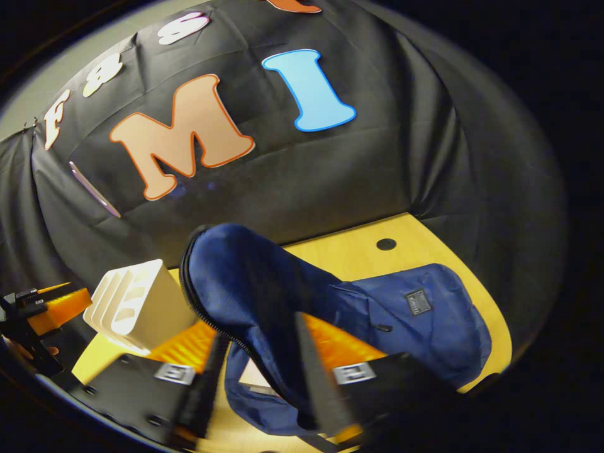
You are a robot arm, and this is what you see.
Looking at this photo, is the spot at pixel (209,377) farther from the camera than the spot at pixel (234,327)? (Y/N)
N
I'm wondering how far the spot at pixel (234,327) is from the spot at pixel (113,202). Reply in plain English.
28.3 inches or so.
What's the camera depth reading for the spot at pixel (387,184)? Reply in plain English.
Roughly 19.9 inches.
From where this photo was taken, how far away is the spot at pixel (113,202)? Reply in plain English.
Depth: 18.1 inches.
